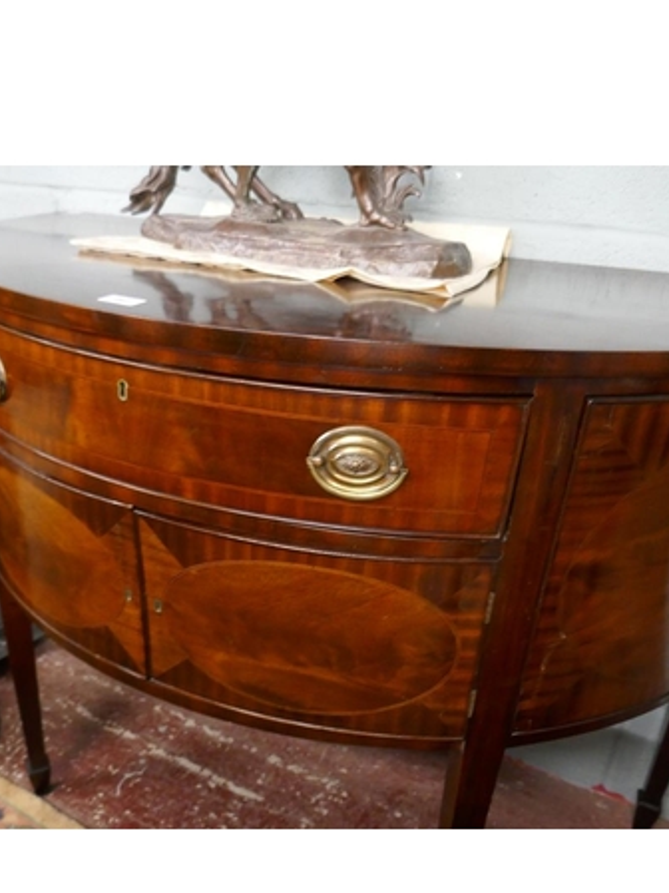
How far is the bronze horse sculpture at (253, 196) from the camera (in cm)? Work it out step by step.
Edges: (128, 194), (416, 194)
True size ≈ 36.4 cm
Size in pixels = 416 - 128 = 288 px
Focal length ≈ 750 px
Distance from the camera = focal length · true size / size in pixels = 750 · 36.4 / 288 = 94.8 cm
